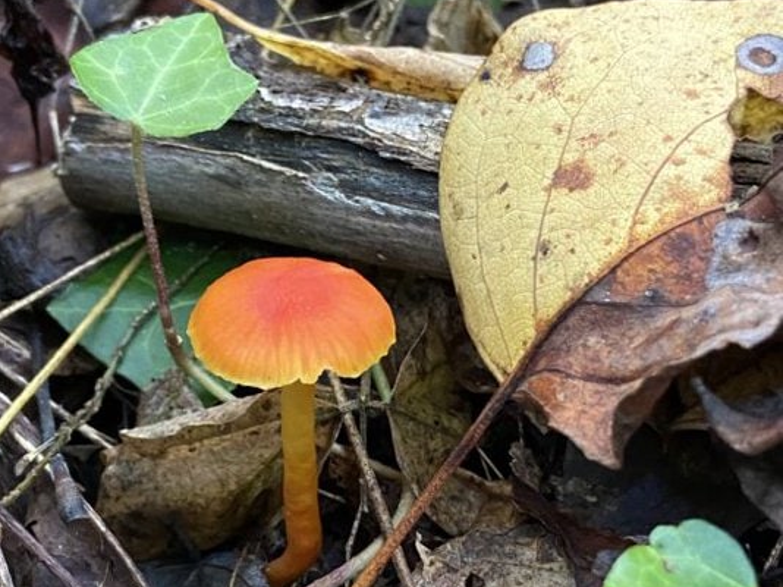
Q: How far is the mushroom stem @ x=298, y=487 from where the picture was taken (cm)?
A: 23.5 centimetres
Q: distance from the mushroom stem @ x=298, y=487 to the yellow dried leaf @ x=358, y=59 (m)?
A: 0.072 metres
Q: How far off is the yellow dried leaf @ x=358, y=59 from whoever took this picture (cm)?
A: 26.2 centimetres
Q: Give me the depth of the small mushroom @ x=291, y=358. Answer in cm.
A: 21.2 centimetres
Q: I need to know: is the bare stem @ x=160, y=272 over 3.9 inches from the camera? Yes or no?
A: Yes
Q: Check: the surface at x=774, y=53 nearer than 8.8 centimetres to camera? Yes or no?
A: No
